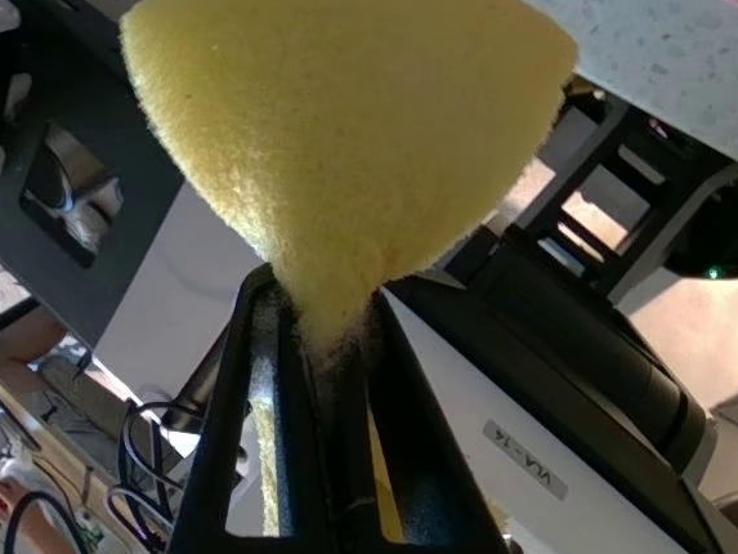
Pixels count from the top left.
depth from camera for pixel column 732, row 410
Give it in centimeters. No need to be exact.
~121 cm
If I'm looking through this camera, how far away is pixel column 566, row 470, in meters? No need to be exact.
~0.35 m
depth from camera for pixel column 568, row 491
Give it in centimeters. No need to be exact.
~34 cm
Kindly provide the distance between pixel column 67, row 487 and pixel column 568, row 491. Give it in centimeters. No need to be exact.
~161 cm
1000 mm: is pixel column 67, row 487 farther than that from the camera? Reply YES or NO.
YES
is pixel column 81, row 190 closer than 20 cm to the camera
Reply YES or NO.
NO
